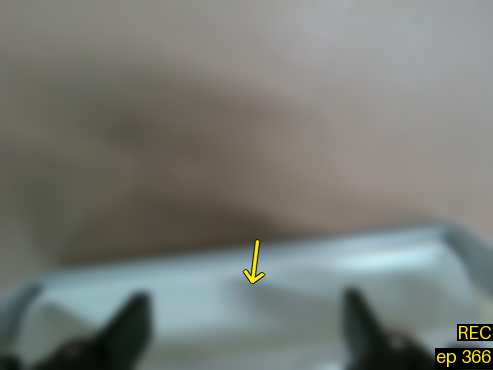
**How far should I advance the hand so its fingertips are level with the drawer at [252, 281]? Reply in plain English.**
About 2.3 cm along the axis.

